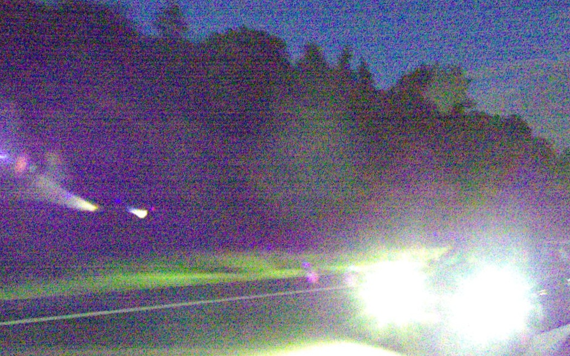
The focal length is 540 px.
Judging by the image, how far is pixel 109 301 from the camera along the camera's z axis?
10.7 metres

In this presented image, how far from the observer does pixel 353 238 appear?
88.6ft

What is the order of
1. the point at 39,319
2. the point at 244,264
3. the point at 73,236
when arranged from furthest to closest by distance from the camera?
the point at 244,264 → the point at 73,236 → the point at 39,319

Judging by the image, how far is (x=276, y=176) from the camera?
29.8 meters

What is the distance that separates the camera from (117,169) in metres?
21.0

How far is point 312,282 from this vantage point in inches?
605

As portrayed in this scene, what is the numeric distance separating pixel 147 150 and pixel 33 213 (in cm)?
761

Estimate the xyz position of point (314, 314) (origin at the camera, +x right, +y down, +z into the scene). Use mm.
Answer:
(526, 2341, 9695)

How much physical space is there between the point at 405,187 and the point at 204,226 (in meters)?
21.4

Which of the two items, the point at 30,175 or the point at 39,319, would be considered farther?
the point at 30,175

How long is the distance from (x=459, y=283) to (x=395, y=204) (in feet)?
90.6

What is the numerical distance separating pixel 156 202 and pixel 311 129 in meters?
14.3

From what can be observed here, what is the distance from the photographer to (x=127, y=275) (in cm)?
1406

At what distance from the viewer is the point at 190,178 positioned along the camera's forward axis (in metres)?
22.8

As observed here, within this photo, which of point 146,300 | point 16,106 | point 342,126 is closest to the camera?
point 146,300

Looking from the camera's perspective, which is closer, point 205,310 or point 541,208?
point 205,310

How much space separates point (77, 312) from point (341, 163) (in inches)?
994

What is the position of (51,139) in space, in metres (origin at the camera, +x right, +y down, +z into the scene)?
(-8.36, -1.37, 18.70)

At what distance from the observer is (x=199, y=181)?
2300 centimetres

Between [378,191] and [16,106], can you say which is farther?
[378,191]

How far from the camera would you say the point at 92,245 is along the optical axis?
55.5 feet

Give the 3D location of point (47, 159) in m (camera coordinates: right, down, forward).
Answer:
(-8.41, -0.65, 18.48)

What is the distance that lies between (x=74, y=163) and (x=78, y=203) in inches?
65.7
